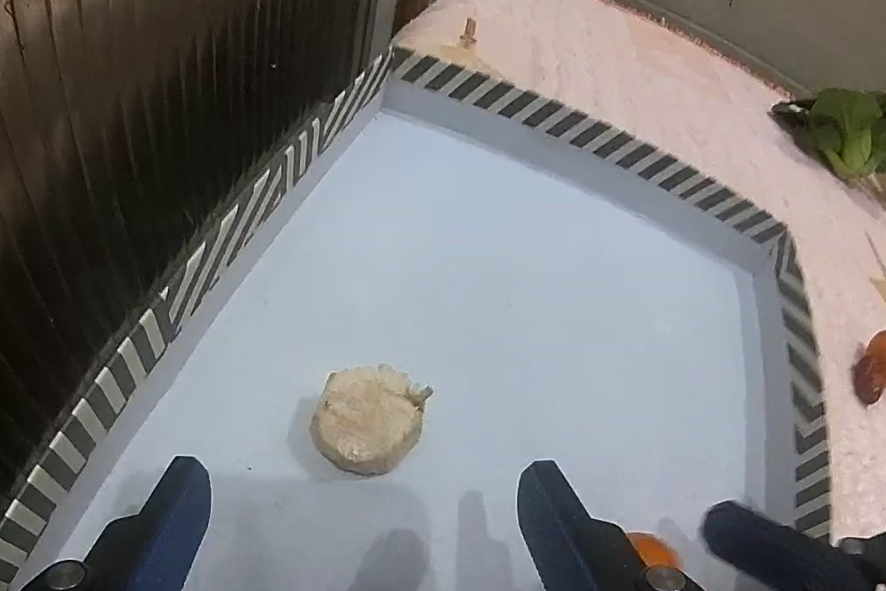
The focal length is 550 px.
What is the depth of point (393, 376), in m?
0.16
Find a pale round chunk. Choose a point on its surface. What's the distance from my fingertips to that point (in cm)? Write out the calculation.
Where the fingertips would meet: pixel (361, 480), depth ≈ 13.1 cm
Pale round chunk: pixel (366, 421), depth ≈ 14.9 cm
Ahead = object depth − fingertip depth = 14.9 − 13.1 = 1.8 cm
Right of the fingertips ≈ 0.2 cm
Down from the fingertips ≈ -1.2 cm
Total distance = √(ahead² + right² + down²) = √(1.8² + 0.2² + (-1.2)²) = 2.2 cm
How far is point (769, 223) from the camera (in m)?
0.22
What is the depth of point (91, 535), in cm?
13.4
